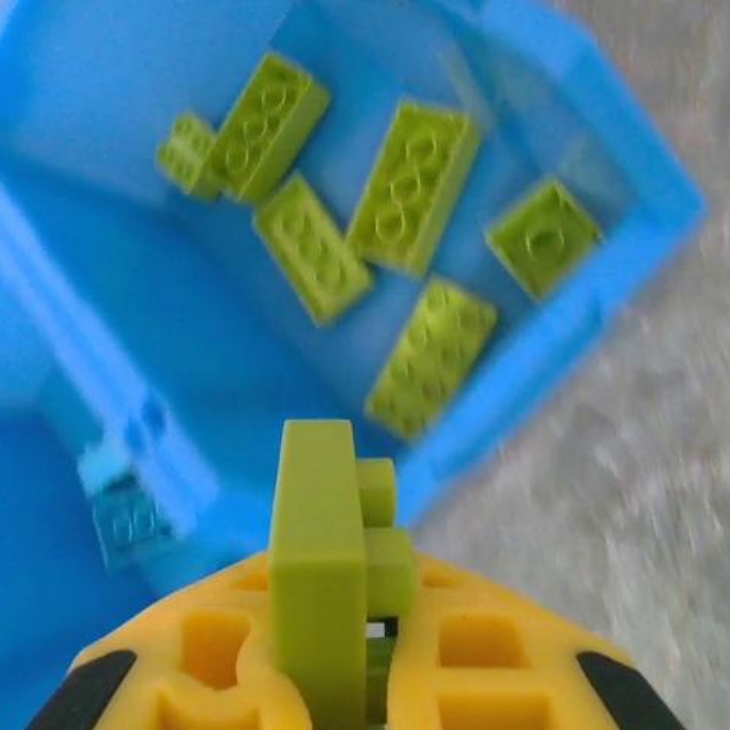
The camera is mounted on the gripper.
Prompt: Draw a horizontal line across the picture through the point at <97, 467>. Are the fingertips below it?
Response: Yes.

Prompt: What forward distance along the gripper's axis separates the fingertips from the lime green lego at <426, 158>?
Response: Roughly 0.181 metres ahead of the tips.

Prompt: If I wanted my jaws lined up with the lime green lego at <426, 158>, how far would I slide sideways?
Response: Close to 0.029 metres right.

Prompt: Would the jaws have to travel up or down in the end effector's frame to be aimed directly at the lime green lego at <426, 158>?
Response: Go up.

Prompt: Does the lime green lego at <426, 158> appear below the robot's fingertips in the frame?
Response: No.

